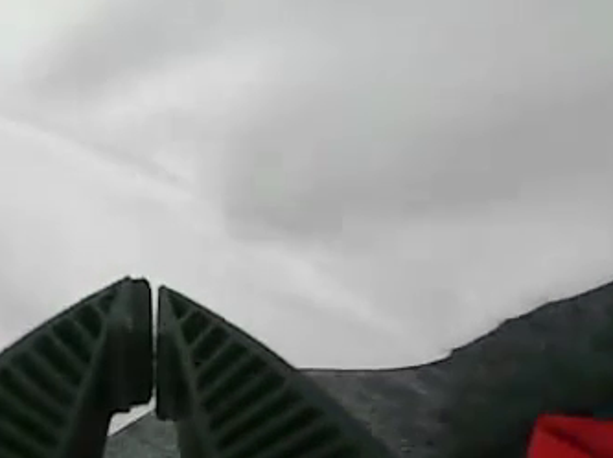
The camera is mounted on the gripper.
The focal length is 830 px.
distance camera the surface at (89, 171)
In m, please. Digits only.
0.158
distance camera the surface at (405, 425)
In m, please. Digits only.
0.208
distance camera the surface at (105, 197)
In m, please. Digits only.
0.163
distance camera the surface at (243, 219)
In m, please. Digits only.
0.164
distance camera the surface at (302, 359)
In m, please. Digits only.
0.194
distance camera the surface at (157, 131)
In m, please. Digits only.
0.150
